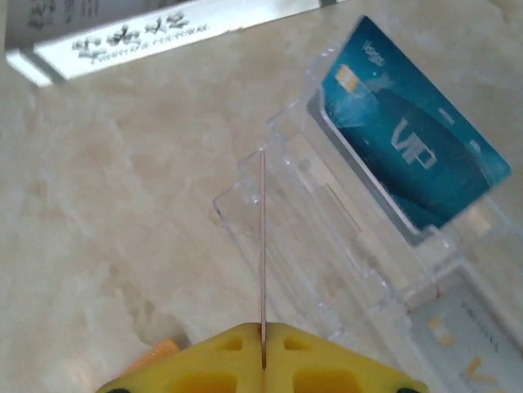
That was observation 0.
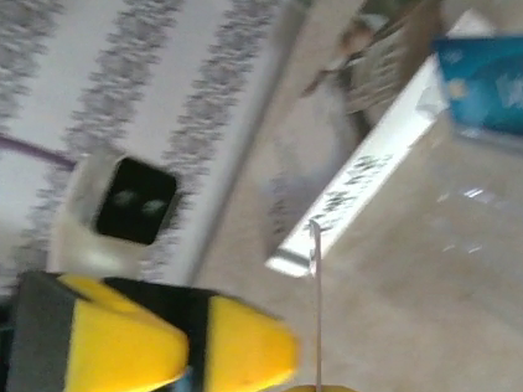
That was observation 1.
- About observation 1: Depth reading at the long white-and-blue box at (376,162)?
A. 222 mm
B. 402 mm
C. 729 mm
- B.
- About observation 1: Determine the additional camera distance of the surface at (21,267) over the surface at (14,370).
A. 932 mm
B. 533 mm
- B.
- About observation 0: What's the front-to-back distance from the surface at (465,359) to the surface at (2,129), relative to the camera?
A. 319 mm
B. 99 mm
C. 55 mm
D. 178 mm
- D.
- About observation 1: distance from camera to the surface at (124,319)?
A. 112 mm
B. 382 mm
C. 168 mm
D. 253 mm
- C.
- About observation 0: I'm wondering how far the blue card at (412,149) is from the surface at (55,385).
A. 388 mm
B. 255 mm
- B.
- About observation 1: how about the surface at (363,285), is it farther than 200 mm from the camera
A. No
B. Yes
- B.
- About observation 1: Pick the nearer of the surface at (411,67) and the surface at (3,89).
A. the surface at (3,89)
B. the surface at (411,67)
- B.
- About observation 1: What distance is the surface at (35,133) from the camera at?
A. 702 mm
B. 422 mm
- A.
